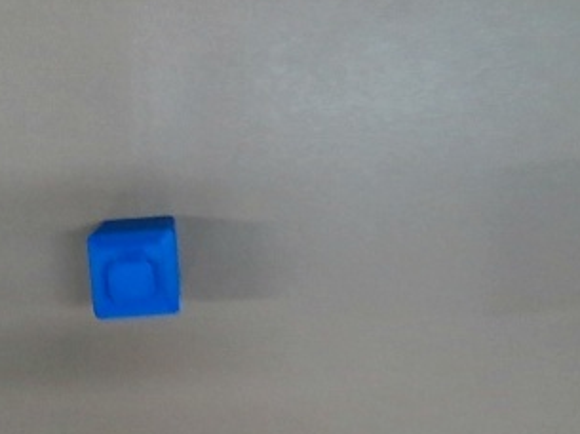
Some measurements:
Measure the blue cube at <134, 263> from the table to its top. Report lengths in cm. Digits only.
7.9
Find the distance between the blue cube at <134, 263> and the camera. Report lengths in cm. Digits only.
37.7
